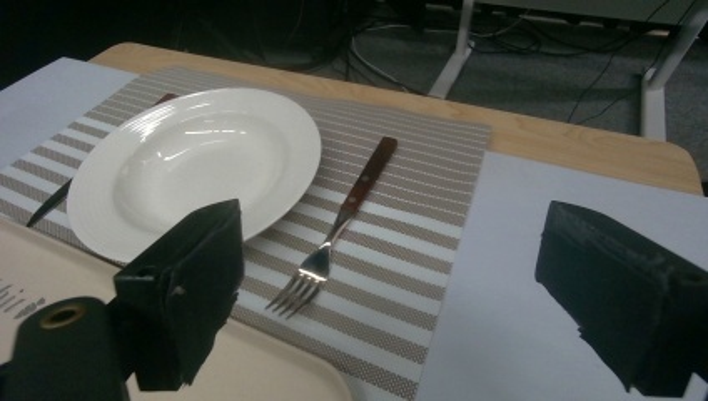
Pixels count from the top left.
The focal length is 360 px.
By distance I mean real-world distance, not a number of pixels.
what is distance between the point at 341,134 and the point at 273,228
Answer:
about 131mm
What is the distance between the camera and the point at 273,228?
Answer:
about 303mm
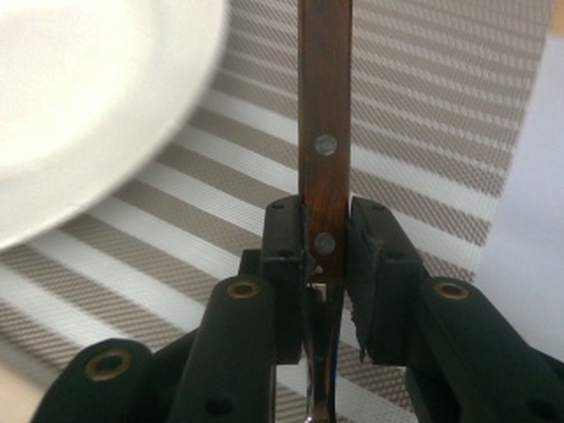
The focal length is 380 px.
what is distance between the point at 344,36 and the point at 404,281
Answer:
about 56mm
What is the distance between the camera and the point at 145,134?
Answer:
about 139mm
